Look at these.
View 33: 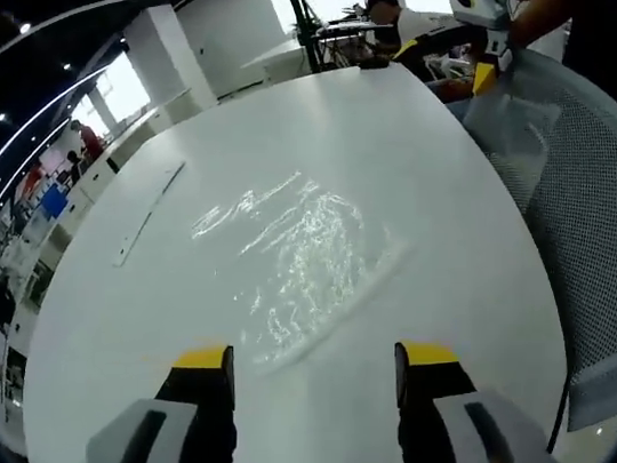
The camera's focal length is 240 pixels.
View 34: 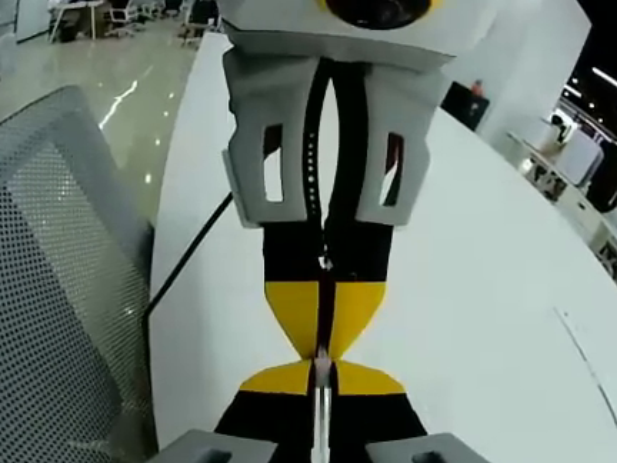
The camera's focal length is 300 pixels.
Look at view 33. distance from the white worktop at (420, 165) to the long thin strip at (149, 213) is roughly 19.5 inches
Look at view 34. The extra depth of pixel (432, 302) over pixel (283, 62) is 9.3 inches.
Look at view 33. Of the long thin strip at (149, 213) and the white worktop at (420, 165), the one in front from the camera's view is the white worktop.
